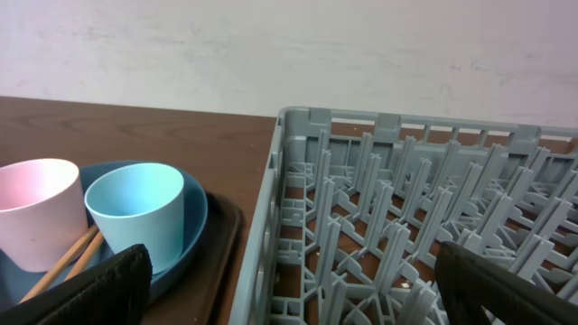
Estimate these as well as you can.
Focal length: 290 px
Query: what's the side-to-side gap from the fingers to the light blue cup at <133, 198>
A: right by 14.7 cm B: left by 14.7 cm
Result: B
Query: Project the fingertip-to-brown tray at <183, 306> vector onto the approach axis: how long is it?
A: 35.0 cm B: 18.8 cm C: 10.1 cm
Result: C
Query: In which direction and by how much should the end effector translate sideways to align with the brown tray at <183, 306>?
A: right by 8.7 cm B: left by 8.7 cm
Result: B
